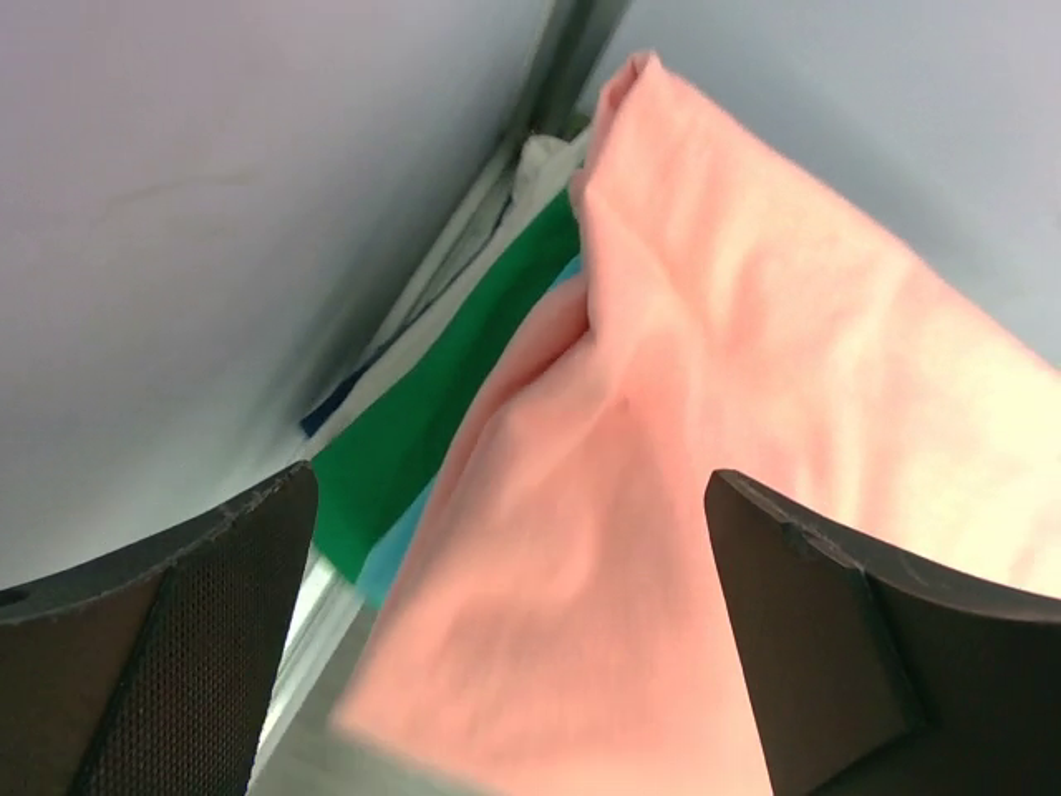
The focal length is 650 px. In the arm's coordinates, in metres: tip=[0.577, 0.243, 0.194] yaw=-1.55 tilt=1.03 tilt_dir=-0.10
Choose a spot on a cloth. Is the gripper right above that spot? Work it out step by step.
Cloth: pixel (746, 327)
Where the gripper would land: (500, 483)
Gap right in the picture ≈ 0.079 m
Gap up in the picture ≈ 0.048 m
Picture right, in the arm's axes = (cos(yaw), sin(yaw)) = (cos(-1.55), sin(-1.55)) = (0.021, -1.000)
Picture up, in the arm's axes = (-sin(yaw), cos(yaw)) = (1.000, 0.021)
Move = gap right × picture right + gap up × picture up = 0.079 × (0.021, -1.000) + 0.048 × (1.000, 0.021) = (0.050, -0.078) m
Target = tip + move = (0.577, 0.243) + (0.050, -0.078) = (0.627, 0.165) m
Length of the move = √(0.050² + (-0.078)²) = 0.093 m
Lined up (within 0.02 m)? 0.093 ≥ 0.02, so no
